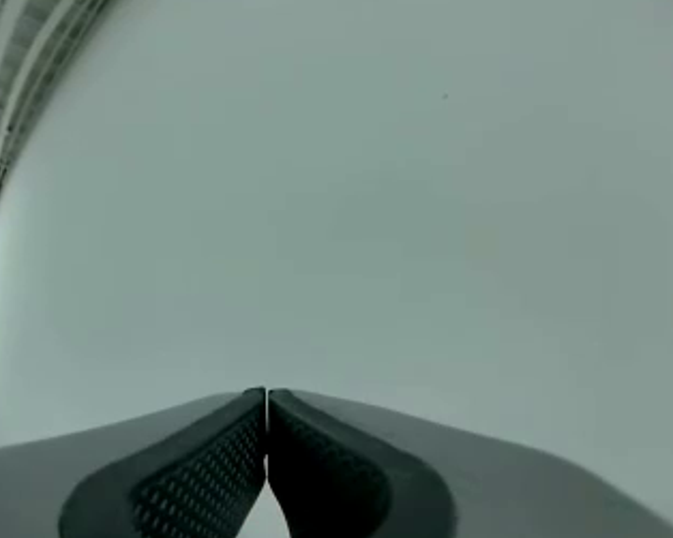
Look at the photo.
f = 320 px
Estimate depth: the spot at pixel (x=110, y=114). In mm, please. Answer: 478 mm
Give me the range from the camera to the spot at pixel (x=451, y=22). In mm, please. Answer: 188 mm
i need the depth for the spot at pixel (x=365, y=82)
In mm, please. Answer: 216 mm
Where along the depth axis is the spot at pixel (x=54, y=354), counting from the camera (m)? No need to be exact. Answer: 0.44 m
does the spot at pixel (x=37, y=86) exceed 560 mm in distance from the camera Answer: yes
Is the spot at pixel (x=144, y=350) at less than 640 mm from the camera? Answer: yes
